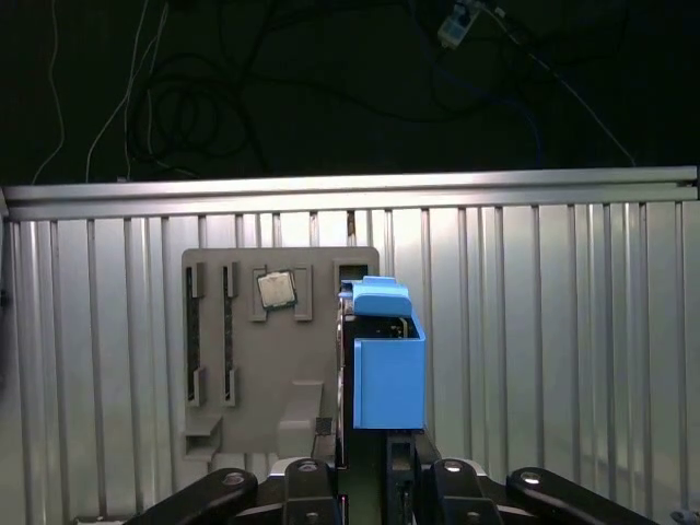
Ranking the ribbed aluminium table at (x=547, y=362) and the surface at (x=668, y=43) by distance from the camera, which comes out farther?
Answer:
The surface at (x=668, y=43)
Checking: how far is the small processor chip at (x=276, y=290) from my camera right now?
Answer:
0.443 m
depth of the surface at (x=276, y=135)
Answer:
1.287 m
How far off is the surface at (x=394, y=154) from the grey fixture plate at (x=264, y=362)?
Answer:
0.978 m
